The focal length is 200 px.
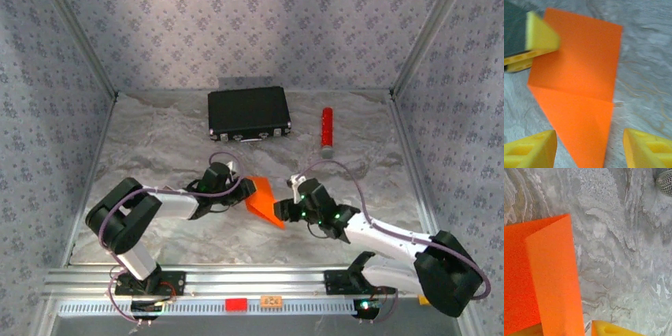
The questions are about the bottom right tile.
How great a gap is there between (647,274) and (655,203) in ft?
0.374

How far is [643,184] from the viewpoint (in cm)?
28.2

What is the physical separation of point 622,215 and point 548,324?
0.586 feet

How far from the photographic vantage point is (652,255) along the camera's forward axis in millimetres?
332

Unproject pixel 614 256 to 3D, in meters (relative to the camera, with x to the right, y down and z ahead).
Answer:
(0.028, 0.005, 0.218)

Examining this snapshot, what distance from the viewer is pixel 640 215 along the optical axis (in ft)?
0.904

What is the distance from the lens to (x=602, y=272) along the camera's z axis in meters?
0.198

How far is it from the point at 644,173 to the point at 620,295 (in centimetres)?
16.9

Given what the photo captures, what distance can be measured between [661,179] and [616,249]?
15.4cm

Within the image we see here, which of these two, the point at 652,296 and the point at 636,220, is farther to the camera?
the point at 652,296

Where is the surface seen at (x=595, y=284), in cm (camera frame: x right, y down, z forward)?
(0.7, 3.0, 18.9)

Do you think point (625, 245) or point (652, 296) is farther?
point (652, 296)

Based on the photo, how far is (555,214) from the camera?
13.8 centimetres

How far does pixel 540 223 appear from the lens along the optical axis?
0.122m

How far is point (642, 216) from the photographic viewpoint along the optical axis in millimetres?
284

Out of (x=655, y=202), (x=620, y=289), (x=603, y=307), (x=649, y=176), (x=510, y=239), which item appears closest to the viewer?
(x=510, y=239)

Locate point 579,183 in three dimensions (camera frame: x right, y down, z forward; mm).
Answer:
(-7, -55, 160)

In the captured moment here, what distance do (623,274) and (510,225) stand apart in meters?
0.163

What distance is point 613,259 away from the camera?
0.709 feet

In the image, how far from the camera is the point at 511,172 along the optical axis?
0.353 feet

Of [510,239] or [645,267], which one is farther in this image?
[645,267]

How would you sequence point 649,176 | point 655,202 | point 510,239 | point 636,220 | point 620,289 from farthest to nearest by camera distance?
point 655,202
point 649,176
point 636,220
point 620,289
point 510,239

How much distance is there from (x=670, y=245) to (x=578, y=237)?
0.320 meters
